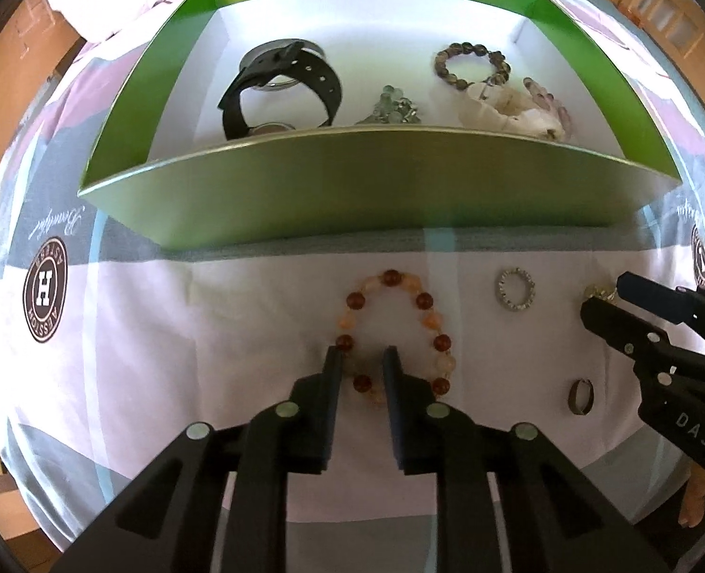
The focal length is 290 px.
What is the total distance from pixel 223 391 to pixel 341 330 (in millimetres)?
64

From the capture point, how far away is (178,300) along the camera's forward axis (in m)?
0.130

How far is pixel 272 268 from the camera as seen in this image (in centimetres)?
13.4

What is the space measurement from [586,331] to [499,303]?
0.066 metres

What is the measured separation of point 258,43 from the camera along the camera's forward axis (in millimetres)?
168

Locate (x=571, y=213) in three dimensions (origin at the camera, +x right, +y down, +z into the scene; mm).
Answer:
(118, -39, 121)

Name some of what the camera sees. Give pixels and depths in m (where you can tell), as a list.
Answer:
- sparkly ring (516, 288)
- small metal ring (580, 396)
- dark bead bracelet (471, 65)
- amber bead bracelet (418, 302)
- black watch (279, 93): 0.155 m
- green box (360, 188): 0.095 m

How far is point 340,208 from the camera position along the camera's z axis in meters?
0.110

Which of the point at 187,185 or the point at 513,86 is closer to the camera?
the point at 187,185

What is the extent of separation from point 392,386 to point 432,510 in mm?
85

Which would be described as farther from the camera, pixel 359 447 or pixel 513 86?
pixel 513 86

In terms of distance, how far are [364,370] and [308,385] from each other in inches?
1.50

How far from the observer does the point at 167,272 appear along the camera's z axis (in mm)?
133

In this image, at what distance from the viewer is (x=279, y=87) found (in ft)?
0.508

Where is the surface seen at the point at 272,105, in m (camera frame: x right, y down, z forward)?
(-0.051, -0.113, 0.153)

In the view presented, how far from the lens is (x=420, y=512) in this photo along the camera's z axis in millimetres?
110

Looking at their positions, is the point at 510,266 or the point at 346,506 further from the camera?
the point at 510,266

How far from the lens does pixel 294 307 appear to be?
5.13 inches
